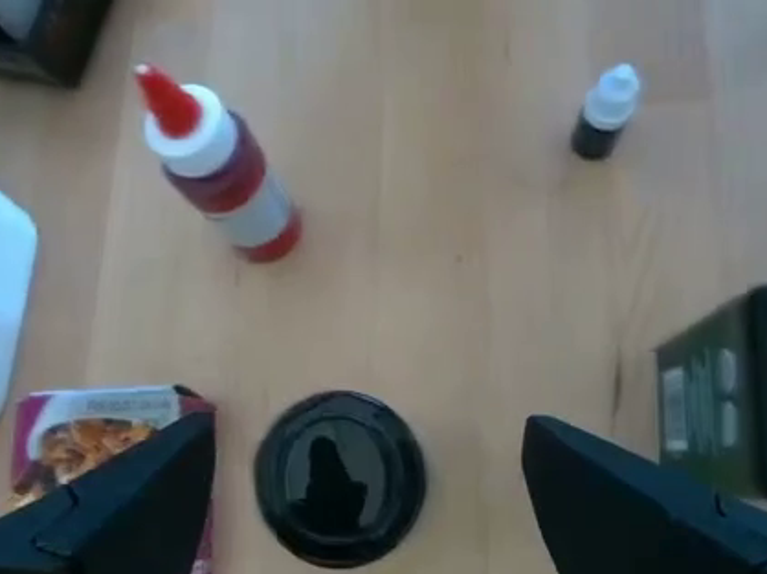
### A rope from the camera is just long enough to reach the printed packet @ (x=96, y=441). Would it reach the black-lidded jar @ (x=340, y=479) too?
yes

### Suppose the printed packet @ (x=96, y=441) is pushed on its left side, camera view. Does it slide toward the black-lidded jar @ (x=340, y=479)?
yes

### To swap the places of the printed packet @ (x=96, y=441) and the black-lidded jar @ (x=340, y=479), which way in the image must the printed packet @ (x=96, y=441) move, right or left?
right

